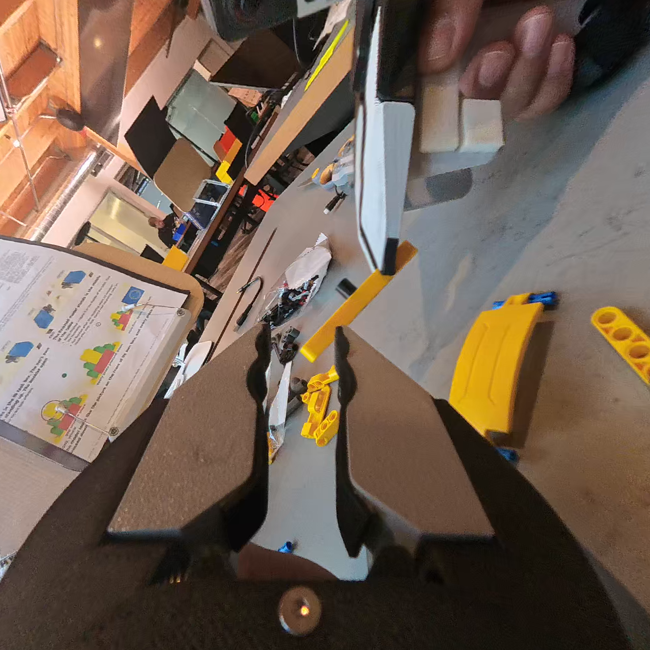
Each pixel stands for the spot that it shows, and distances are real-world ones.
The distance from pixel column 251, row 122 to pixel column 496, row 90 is 463.0cm.
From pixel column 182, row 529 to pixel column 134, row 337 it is 52.5cm.
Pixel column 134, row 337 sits 51.4cm from the camera.
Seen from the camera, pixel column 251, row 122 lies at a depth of 420.5cm.
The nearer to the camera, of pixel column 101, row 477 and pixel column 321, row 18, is pixel column 101, row 477.
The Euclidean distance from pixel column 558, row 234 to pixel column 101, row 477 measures 18.9cm.
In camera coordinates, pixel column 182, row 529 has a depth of 5.8cm.
